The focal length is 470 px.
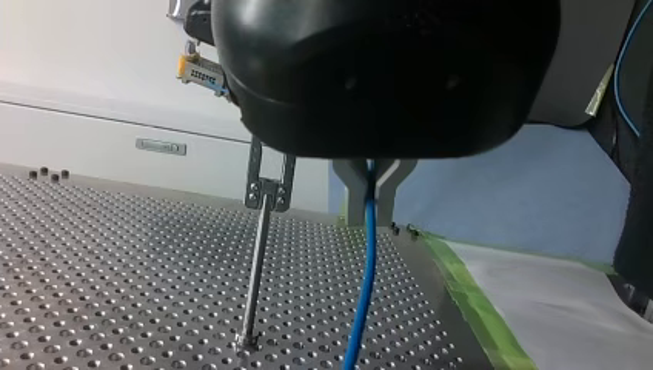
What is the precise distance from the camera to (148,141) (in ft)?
3.746

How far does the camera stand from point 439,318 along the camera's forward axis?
44.8 centimetres

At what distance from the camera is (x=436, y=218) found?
950 mm

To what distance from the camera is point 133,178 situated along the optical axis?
1.157 metres

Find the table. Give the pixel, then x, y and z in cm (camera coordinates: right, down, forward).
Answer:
(116, 270), at (-19.5, 6.4, 42.5)

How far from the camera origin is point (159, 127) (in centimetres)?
113.8

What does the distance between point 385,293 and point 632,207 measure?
0.514 metres

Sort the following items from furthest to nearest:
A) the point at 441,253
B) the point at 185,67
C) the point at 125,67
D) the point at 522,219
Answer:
the point at 125,67 → the point at 522,219 → the point at 441,253 → the point at 185,67

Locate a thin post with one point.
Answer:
[256,270]

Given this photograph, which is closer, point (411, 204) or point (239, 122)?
point (411, 204)

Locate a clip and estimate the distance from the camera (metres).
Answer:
[270, 181], 0.322 metres

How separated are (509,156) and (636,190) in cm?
37.2

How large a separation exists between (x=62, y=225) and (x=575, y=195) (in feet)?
3.081

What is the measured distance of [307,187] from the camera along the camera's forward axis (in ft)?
3.899

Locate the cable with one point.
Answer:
[367, 262]

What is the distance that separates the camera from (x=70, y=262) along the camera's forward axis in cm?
42.5

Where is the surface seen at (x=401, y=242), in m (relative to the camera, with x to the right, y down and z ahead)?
(0.099, 0.062, 0.667)

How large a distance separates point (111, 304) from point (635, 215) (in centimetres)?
75.2

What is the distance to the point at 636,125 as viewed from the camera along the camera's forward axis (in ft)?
3.384

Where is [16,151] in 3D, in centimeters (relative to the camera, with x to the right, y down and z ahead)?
(-75.6, -11.4, 112.3)

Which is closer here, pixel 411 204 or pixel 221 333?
pixel 221 333
